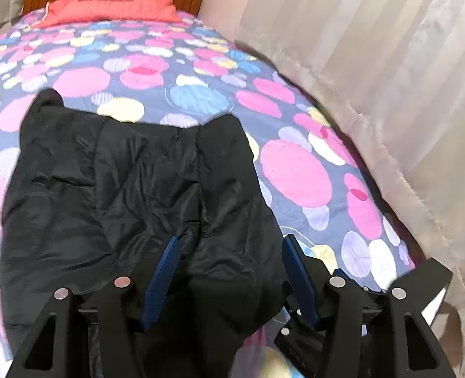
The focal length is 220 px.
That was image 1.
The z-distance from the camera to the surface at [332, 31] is twenty-one inches.
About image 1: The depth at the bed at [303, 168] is seventeen inches.
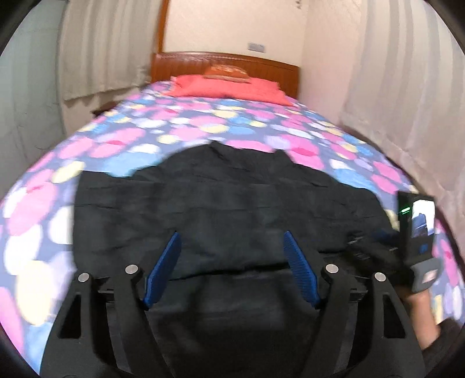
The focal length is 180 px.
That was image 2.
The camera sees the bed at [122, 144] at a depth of eighteen inches.
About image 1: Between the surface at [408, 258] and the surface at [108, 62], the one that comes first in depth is the surface at [408, 258].
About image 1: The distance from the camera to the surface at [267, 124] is twenty inches.
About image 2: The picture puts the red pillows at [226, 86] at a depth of forty-five inches.
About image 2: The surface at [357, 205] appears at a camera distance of twelve inches.
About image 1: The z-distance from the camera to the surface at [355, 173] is twenty inches.
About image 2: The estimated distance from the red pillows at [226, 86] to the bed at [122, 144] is thirty-eight inches.
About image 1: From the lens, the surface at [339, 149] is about twenty-two inches away.
